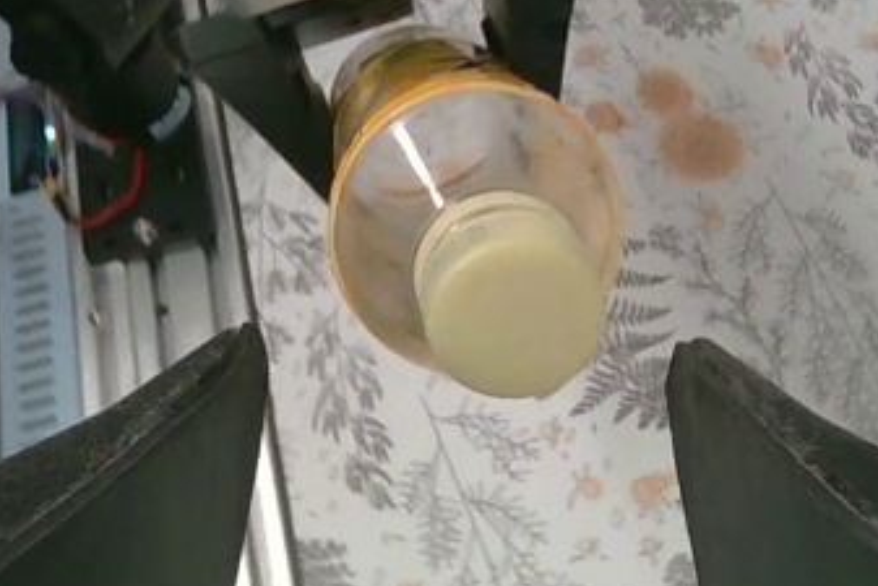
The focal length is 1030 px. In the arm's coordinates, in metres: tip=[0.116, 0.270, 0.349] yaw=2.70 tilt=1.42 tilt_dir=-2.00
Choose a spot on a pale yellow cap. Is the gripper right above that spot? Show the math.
Pale yellow cap: at (506, 303)
Where the gripper would land: (472, 408)
Error right in the picture ≈ 0.006 m
Error up in the picture ≈ 0.014 m
Picture right, in the arm's axes = (cos(yaw), sin(yaw)) = (cos(2.70), sin(2.70)) = (-0.904, 0.427)
Picture up, in the arm's axes = (-sin(yaw), cos(yaw)) = (-0.427, -0.904)
Move = error right · picture right + error up · picture up = 0.006 · (-0.904, 0.427) + 0.014 · (-0.427, -0.904) = (-0.011, -0.010) m
Goal = tip + move = (0.116, 0.270) + (-0.011, -0.010) = (0.105, 0.260) m
Distance to move = √((-0.011)² + (-0.010)²) = 0.015 m
Lined up (within 0.02 m)? 0.015 < 0.02, so yes
